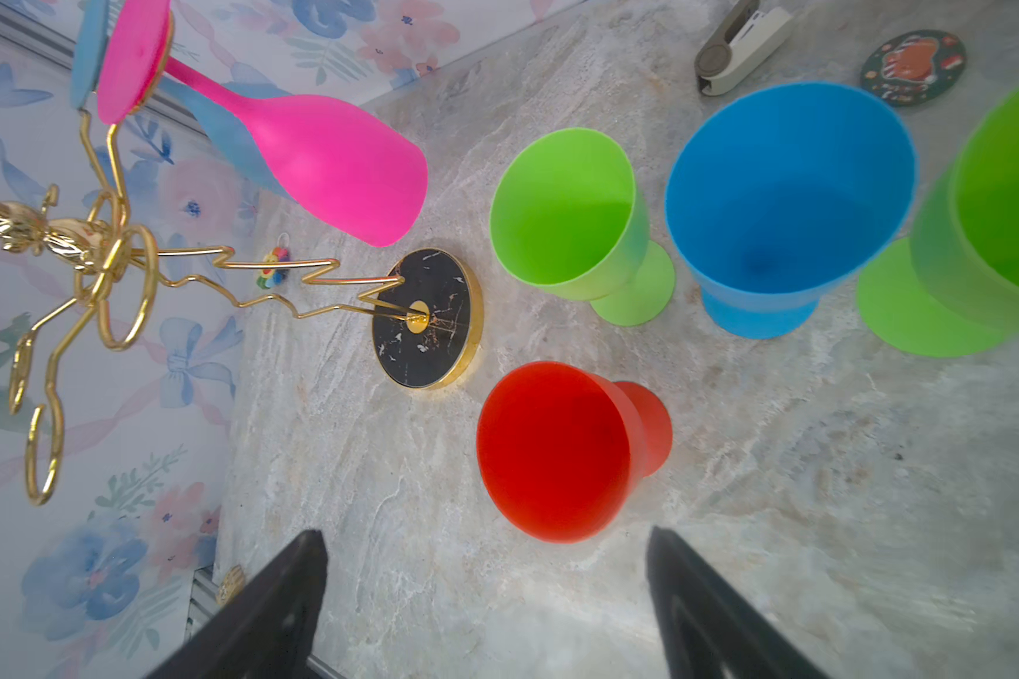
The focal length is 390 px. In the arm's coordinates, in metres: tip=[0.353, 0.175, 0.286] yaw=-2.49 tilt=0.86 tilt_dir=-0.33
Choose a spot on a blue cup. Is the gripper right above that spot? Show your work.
Blue cup: at (792, 181)
Spot straight below the gripper: (659, 459)
Error right in the image ≈ 0.092 m
Error up in the image ≈ 0.141 m
Image right, in the arm's axes = (cos(yaw), sin(yaw)) = (cos(-2.49), sin(-2.49)) = (-0.795, -0.606)
Image up, in the arm's axes = (-sin(yaw), cos(yaw)) = (0.606, -0.795)
Move = error right × image right + error up × image up = 0.092 × (-0.795, -0.606) + 0.141 × (0.606, -0.795) = (0.012, -0.168) m
Goal = tip + move = (0.353, 0.175) + (0.012, -0.168) = (0.365, 0.007) m
Length of the move = √(0.012² + (-0.168)²) = 0.168 m
Lined up (within 0.02 m)? 0.168 ≥ 0.02, so no
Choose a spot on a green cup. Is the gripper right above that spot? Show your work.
Green cup: at (569, 220)
Spot straight below the gripper: (659, 459)
Error right in the image ≈ -0.028 m
Error up in the image ≈ 0.153 m
Image right, in the arm's axes = (cos(yaw), sin(yaw)) = (cos(-2.49), sin(-2.49)) = (-0.795, -0.606)
Image up, in the arm's axes = (-sin(yaw), cos(yaw)) = (0.606, -0.795)
Move = error right × image right + error up × image up = -0.028 × (-0.795, -0.606) + 0.153 × (0.606, -0.795) = (0.115, -0.105) m
Goal = tip + move = (0.353, 0.175) + (0.115, -0.105) = (0.468, 0.070) m
Length of the move = √(0.115² + (-0.105)²) = 0.156 m
Lined up (within 0.02 m)? 0.156 ≥ 0.02, so no
